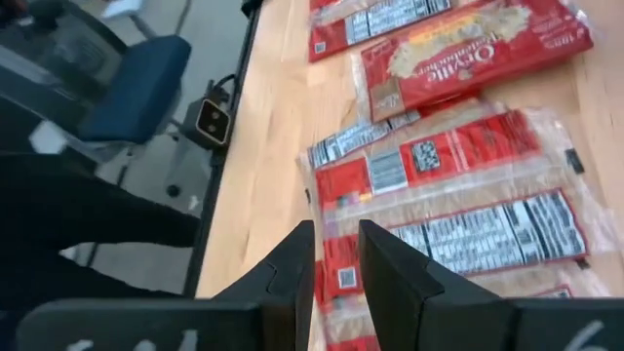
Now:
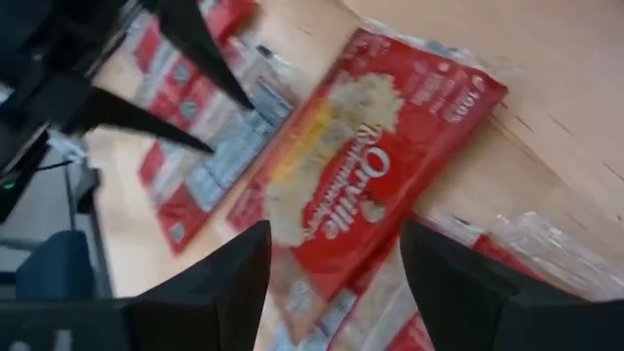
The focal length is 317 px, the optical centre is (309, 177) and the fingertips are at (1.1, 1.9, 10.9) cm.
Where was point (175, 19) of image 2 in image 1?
out of view
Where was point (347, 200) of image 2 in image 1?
[452, 66]
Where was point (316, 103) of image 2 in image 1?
[469, 10]
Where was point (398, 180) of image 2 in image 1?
[491, 67]
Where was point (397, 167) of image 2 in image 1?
[495, 60]
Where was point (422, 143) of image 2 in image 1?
[520, 54]
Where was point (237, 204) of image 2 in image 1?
[374, 46]
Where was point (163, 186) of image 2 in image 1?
[327, 15]
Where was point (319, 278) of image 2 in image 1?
[406, 97]
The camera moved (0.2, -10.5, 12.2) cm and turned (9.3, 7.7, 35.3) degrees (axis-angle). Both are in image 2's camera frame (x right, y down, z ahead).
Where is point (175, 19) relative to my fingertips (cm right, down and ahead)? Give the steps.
In image 1: out of view, so can't triangulate
Depth ≈ 16.1 cm
Right of the camera = (x − centre x) × depth ÷ focal length = (175 − 309) × 16.1 ÷ 317 = -6.8 cm
Down from the camera = (y − centre y) × depth ÷ focal length = (19 − 177) × 16.1 ÷ 317 = -8.0 cm
From the fingertips = (right, down, depth) − fingertips = (-6.8, -8.0, 16.1) − (1.1, 1.9, 10.9) = (-7.9, -9.9, 5.2) cm
Would closing now pinch that exact spot? no
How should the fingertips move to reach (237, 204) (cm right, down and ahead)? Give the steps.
In image 1: (374, 46)
Lens distortion: small
With the camera's turn undone = (374, 46) rotated by (-9.3, -7.7, -35.3) degrees = (263, 100)
Parallax in y = 100 − 204 = -104 px
Pixels from centre = 100 − 177 = -77 px
Depth = (focal length × move down − pixels from centre × move ahead) ÷ parallax = (317 × (-10.5) − (-77) × 12.2) ÷ (-104) = (-3328.5 − (-939.4)) ÷ (-104) = -2389.1 ÷ (-104) = 23.0 cm
Right of the camera = (x − centre x) × depth ÷ focal length = (237 − 309) × 23.0 ÷ 317 = -5.2 cm
Down from the camera = (y − centre y) × depth ÷ focal length = (204 − 177) × 23.0 ÷ 317 = 2.0 cm
From the fingertips = (right, down, depth) − fingertips = (-5.2, 2.0, 23.0) − (1.1, 1.9, 10.9) = (-6.3, 0.1, 12.1) cm
Would closing now pinch that exact spot? no
